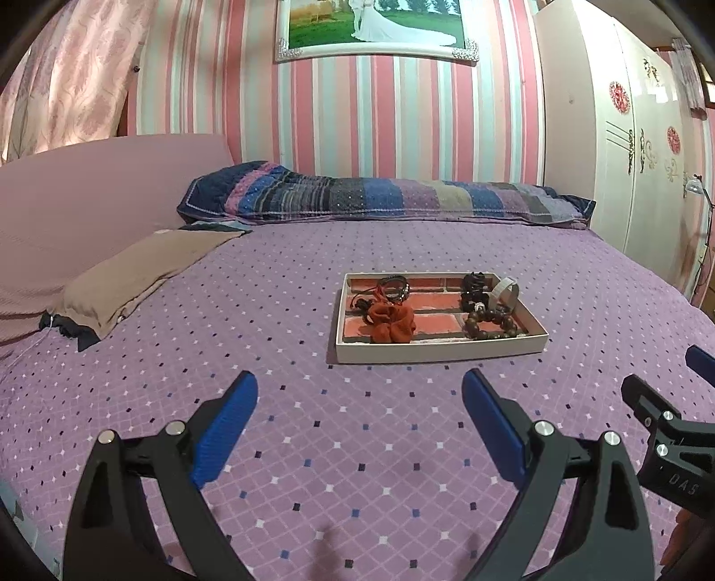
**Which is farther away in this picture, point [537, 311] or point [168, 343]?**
Probably point [537, 311].

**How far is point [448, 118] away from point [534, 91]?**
Close to 77.3cm.

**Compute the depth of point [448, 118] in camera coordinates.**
Close to 148.0cm.

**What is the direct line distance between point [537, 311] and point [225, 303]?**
Estimated: 65.2cm.

